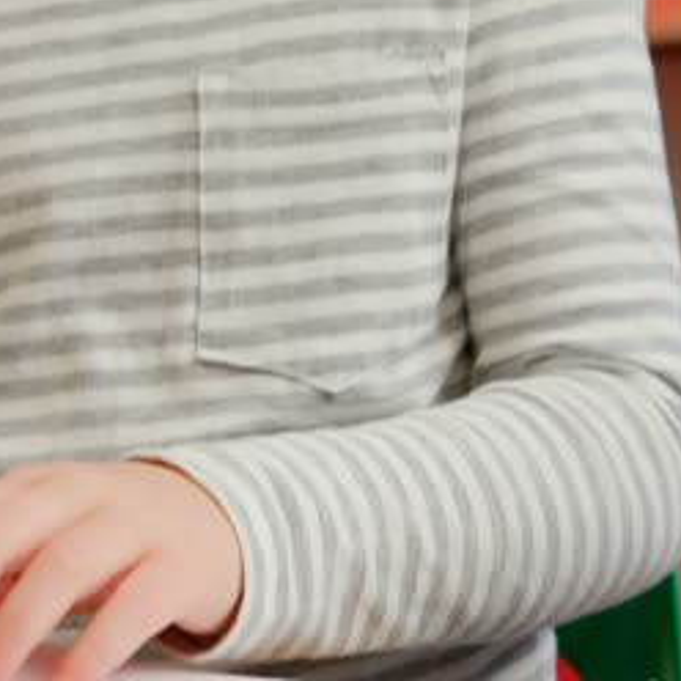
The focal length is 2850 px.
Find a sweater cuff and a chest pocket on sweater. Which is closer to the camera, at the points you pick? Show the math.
Sweater cuff: at (254, 553), depth ~ 82.7 cm
Chest pocket on sweater: at (322, 215), depth ~ 99.7 cm
Depths: 82.7 < 99.7
Answer: sweater cuff
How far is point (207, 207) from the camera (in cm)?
100.5
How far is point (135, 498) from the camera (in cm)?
80.5
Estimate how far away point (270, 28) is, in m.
1.012
